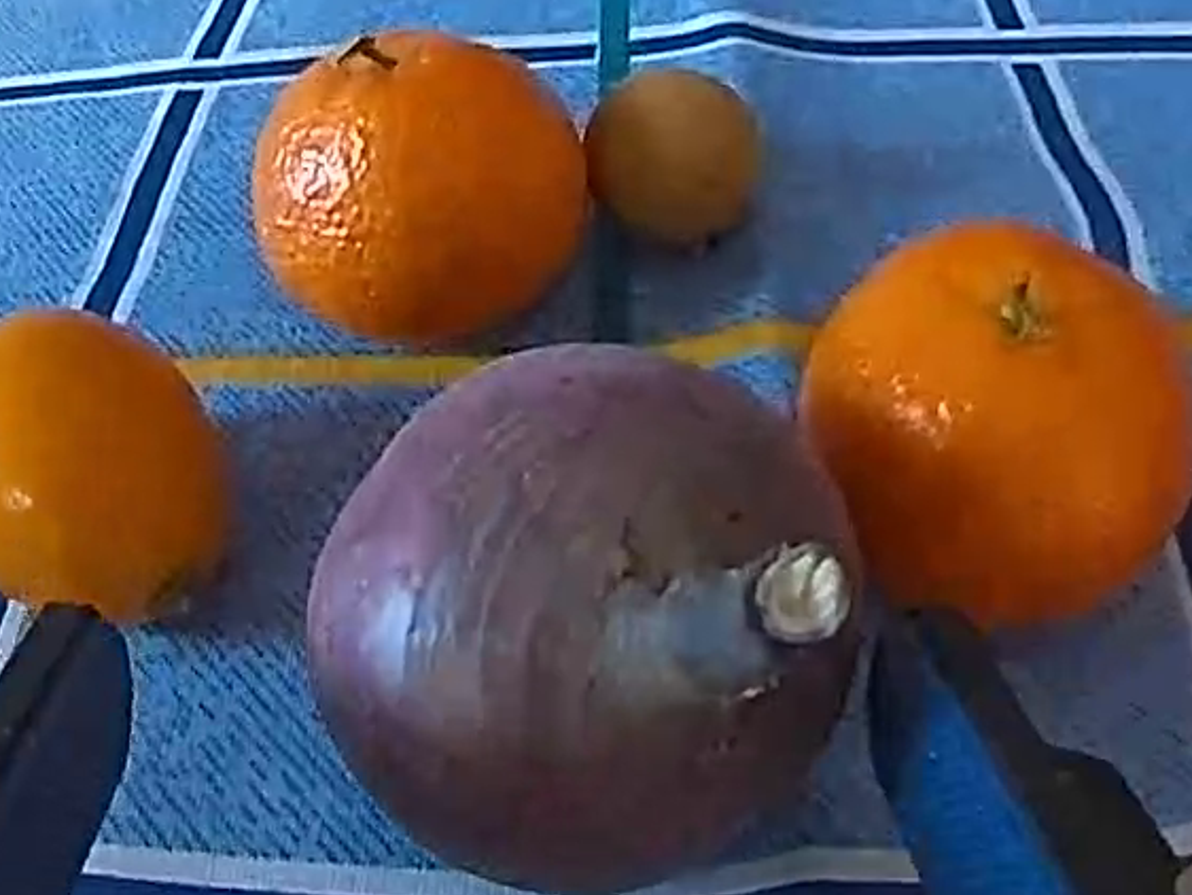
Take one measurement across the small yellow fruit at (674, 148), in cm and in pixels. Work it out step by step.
True size ≈ 2.5 cm
Endpoints: (674, 68), (674, 249)
Apparent size = 249 - 68 = 181 px
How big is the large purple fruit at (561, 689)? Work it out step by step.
True size ≈ 4.9 cm
Endpoints: (498, 881), (672, 360)
Apparent size = √((672 - 498)² + (881 - 360)²) = 549 px
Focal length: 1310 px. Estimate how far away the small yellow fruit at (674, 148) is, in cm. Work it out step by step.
Distance from the camera = focal length × true size / apparent size = 1310 × 2.5 / 181 = 18.1 cm
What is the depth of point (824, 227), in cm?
19.3
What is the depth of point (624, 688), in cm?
9.7
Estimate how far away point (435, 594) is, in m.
0.103
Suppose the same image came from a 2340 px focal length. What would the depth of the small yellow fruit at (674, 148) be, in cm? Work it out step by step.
Distance from the camera = focal length × true size / apparent size = 2340 × 2.5 / 181 = 32.3 cm
